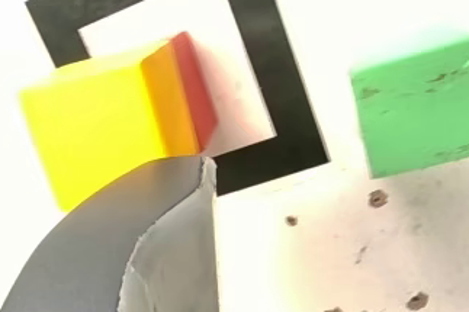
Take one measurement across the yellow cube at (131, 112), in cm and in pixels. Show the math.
Actual size ~ 5.1 cm
Opposite edges: (36, 149), (185, 92)
Size in pixels = sqrt((185 - 36)**2 + (149 - 92)**2) = 160 px
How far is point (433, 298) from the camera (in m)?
0.260
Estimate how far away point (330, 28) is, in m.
0.218
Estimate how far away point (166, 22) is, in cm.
22.8
